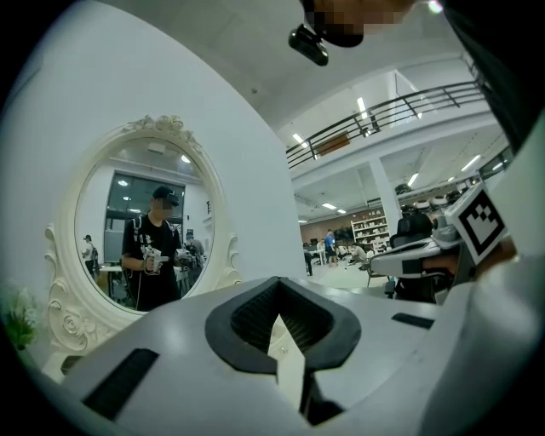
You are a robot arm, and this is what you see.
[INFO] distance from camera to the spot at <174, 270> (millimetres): 313
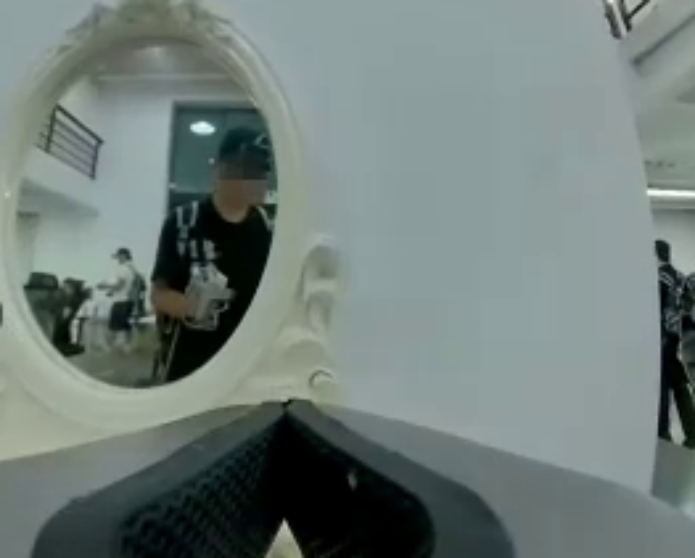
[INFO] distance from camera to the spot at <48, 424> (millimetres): 480
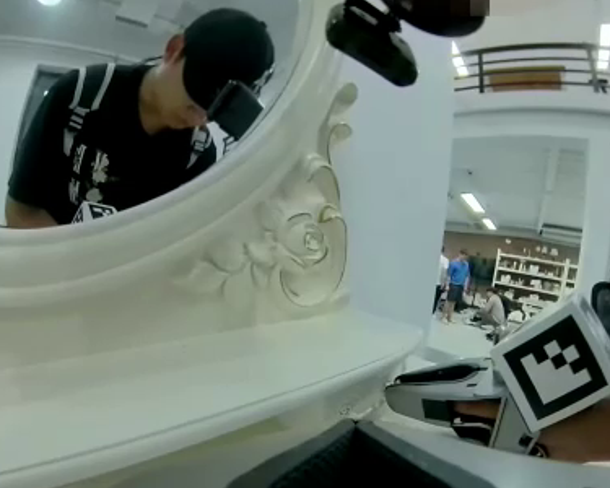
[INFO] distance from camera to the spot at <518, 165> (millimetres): 2465
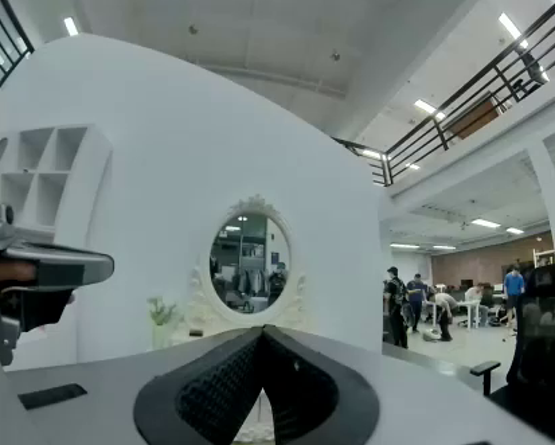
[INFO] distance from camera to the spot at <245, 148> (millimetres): 1252
